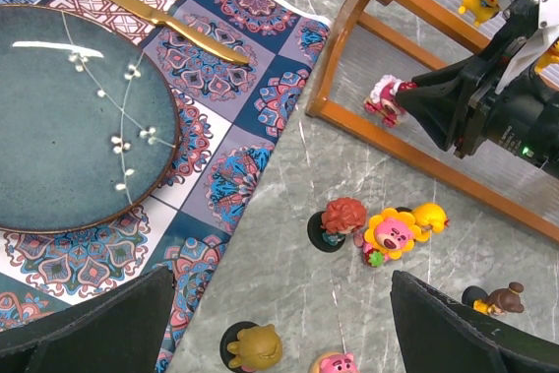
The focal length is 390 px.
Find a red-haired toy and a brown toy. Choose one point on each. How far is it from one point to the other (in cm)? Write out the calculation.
Red-haired toy: pixel (344, 215), depth: about 37.5 cm
Brown toy: pixel (251, 347), depth: about 31.0 cm
Gap in the image plane: about 13.8 cm
Depth gap = 37.5 - 31.0 = 6.5 cm
Total distance = sqrt(gap in the image plane^2 + depth gap^2) = sqrt(13.8^2 + 6.5^2) = 15.3 cm
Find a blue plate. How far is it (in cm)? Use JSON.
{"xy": [80, 118], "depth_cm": 34.6}
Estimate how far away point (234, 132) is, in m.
0.412
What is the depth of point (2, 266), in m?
0.301
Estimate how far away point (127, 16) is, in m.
0.399
